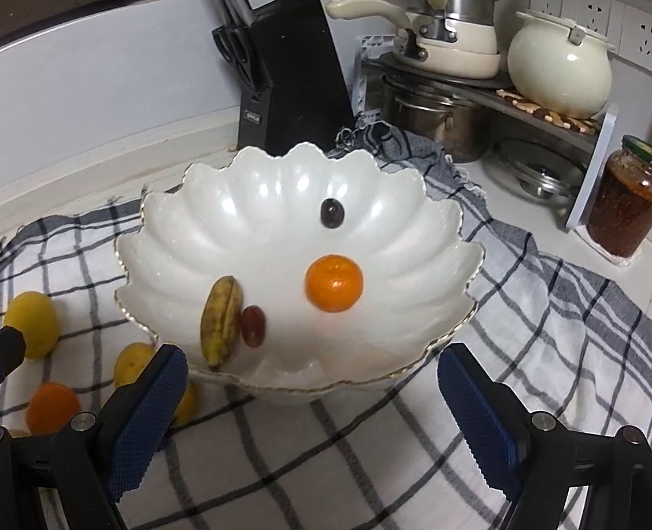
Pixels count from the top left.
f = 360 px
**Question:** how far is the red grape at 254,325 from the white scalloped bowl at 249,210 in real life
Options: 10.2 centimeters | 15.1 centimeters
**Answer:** 15.1 centimeters

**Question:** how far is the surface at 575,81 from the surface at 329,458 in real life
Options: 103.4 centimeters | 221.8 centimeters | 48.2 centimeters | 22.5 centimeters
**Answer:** 48.2 centimeters

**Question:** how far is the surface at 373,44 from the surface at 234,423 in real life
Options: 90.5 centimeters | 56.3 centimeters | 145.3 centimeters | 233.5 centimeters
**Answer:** 56.3 centimeters

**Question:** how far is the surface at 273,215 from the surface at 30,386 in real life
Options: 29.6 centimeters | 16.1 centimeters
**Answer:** 29.6 centimeters

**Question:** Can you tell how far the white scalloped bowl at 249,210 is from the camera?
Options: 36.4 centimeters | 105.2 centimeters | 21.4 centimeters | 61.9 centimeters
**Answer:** 36.4 centimeters

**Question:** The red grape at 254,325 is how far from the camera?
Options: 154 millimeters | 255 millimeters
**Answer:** 255 millimeters

